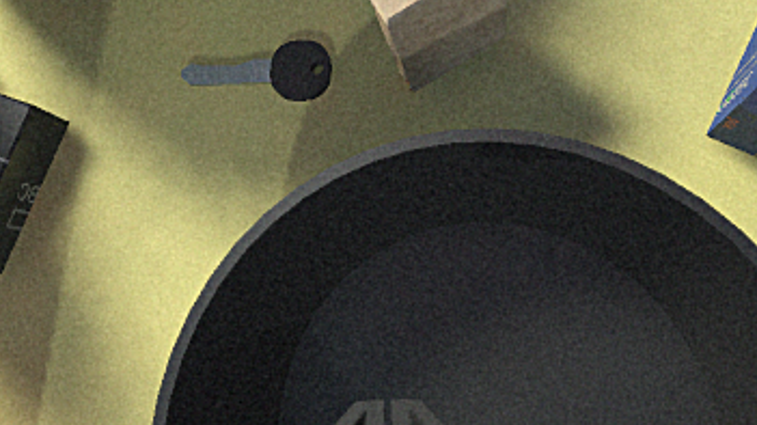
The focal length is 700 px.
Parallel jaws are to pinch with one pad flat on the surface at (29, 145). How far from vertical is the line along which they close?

89 deg

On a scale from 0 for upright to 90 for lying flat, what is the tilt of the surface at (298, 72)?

89 deg

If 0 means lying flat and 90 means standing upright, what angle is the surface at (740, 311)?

79 deg

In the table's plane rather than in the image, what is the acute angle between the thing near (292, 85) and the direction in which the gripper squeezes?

3 deg

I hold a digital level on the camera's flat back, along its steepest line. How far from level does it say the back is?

13 deg

